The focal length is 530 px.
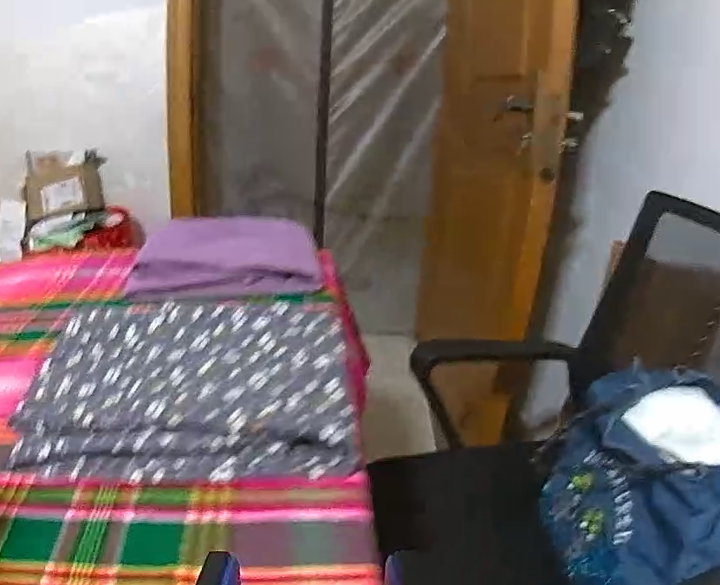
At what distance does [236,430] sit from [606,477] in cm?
48.7

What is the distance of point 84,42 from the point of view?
1.30 meters

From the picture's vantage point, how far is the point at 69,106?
53.64 inches

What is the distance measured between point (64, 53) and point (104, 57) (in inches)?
5.13

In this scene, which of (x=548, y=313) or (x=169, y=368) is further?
(x=548, y=313)

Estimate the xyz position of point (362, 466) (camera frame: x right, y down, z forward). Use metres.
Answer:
(0.002, 0.117, 0.346)

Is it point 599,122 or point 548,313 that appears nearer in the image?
point 599,122

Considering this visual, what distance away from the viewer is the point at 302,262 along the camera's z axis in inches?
25.18

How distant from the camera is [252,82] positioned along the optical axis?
169.5cm

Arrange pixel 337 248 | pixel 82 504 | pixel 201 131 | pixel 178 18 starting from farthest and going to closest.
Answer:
pixel 337 248 → pixel 201 131 → pixel 178 18 → pixel 82 504

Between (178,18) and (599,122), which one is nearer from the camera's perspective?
(599,122)

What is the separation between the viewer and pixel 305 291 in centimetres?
61.2

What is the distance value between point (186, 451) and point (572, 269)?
1.17 metres

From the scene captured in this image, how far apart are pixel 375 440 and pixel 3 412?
49.15 inches

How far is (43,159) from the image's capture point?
1343 millimetres

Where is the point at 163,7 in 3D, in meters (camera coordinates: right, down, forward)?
(-0.524, -0.858, 1.309)

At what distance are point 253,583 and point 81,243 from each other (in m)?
1.25

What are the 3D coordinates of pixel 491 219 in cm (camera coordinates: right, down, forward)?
(27.4, -16.1, 109.7)

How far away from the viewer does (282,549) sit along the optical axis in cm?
27.4

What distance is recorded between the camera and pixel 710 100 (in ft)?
2.48

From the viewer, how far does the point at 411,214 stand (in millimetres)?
1966

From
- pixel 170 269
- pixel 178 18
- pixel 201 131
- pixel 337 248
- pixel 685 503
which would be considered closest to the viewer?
pixel 685 503

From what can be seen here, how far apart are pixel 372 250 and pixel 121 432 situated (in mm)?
1707
